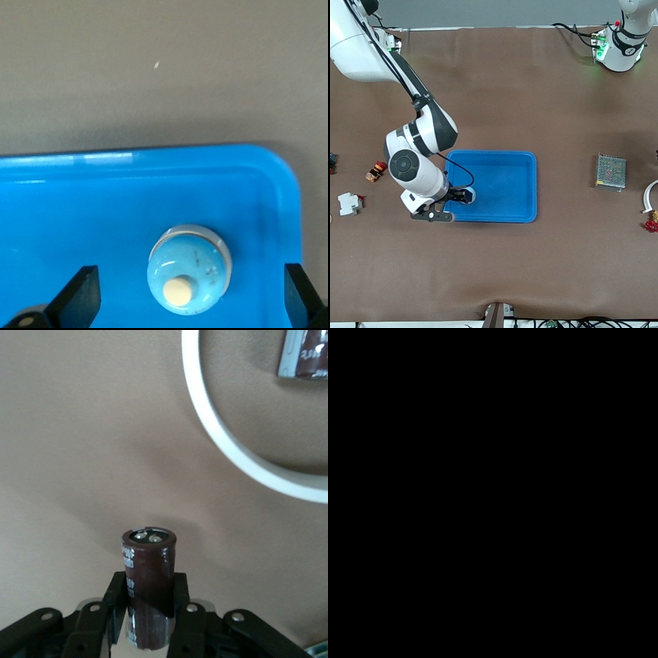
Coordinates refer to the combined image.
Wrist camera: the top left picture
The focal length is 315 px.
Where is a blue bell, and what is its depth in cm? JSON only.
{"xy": [190, 268], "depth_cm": 21.4}
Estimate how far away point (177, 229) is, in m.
0.241
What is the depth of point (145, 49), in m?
0.237
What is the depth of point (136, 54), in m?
0.239
